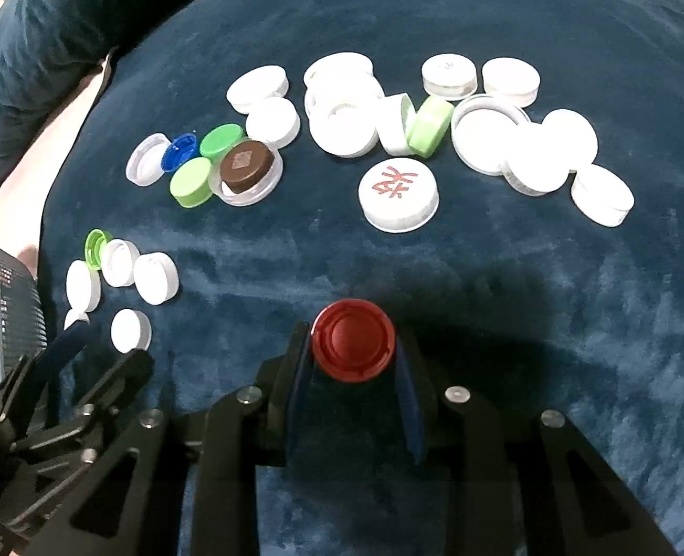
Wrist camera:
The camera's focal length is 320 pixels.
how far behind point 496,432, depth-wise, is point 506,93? 2.3 inches
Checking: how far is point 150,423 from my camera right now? 2.7 inches
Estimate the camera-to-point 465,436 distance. 2.5 inches
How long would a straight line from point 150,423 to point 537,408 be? 5.2 inches
